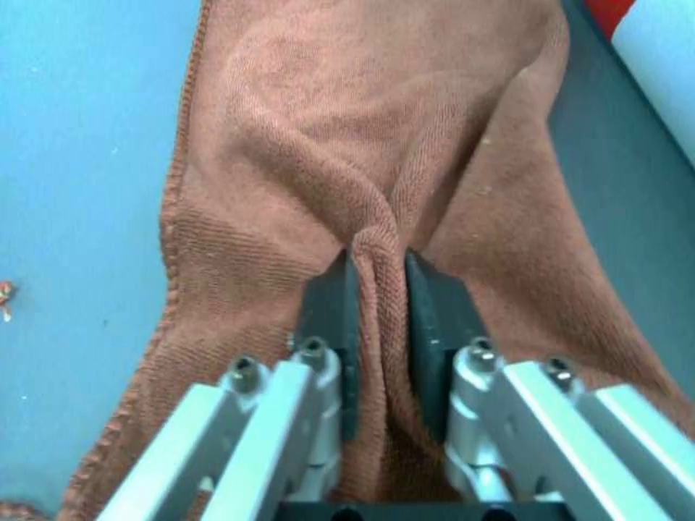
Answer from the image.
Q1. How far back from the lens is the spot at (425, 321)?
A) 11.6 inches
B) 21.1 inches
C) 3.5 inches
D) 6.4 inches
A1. C

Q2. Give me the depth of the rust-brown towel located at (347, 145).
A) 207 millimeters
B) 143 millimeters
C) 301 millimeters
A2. B

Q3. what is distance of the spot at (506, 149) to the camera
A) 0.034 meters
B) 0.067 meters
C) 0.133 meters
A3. C

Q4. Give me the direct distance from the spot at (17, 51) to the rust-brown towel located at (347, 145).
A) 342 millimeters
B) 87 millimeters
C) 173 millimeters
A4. C

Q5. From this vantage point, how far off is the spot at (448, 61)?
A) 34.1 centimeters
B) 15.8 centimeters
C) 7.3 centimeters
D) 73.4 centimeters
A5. B

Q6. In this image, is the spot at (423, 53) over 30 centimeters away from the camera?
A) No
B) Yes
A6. A

